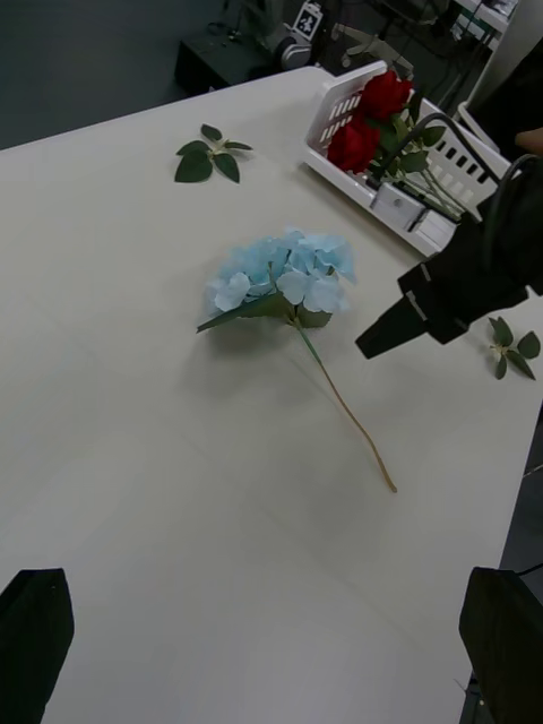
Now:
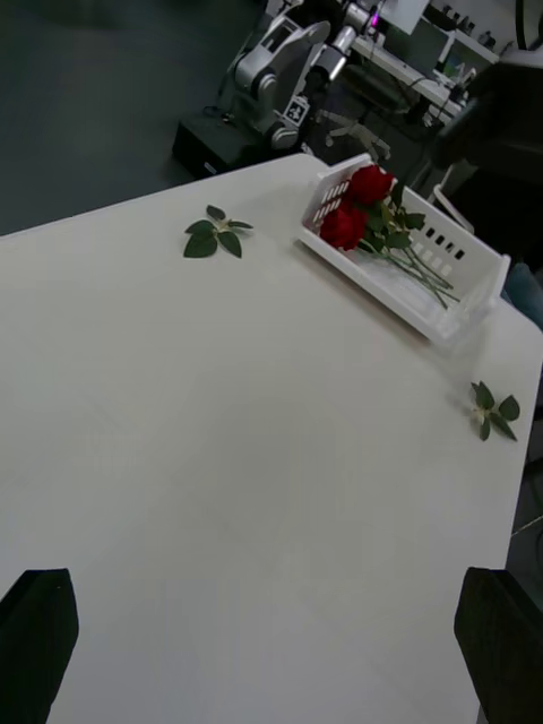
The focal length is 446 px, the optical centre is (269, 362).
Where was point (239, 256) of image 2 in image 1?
[237, 181]
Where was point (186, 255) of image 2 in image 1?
[177, 179]
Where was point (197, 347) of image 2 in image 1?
[189, 280]
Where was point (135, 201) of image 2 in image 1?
[120, 120]
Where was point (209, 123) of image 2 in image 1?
[213, 41]
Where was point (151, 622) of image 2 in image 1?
[136, 564]
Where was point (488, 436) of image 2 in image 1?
[504, 374]
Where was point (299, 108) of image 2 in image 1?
[310, 17]
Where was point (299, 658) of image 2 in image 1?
[292, 600]
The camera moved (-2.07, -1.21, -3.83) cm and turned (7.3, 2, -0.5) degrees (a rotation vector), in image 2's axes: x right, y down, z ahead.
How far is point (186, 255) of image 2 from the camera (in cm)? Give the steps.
Same point in image 1: (177, 179)
Lens distortion: small
With the camera's turn undone = (177, 179) rotated by (-7.3, -2, 0.5) degrees = (166, 240)
Shift in x = 166 - 186 = -20 px
Pixels from centre = 166 - 269 = -103 px
Depth = (focal length · move right - pixels from centre · move ahead) / shift = (446 · (-2.07) - (-103) · (-3.83)) / (-20) = (-923.22 - 394.49) / (-20) = -1317.71 / (-20) = 65.9 cm
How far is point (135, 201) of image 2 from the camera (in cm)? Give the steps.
Same point in image 1: (120, 120)
Lens distortion: small
With the camera's turn undone = (120, 120) rotated by (-7.3, -2, 0.5) degrees = (113, 186)
Shift in x = 113 - 135 = -22 px
Pixels from centre = 113 - 269 = -156 px
Depth = (focal length · move right - pixels from centre · move ahead) / shift = (446 · (-2.07) - (-156) · (-3.83)) / (-22) = (-923.22 - 597.48) / (-22) = -1520.7 / (-22) = 69.1 cm
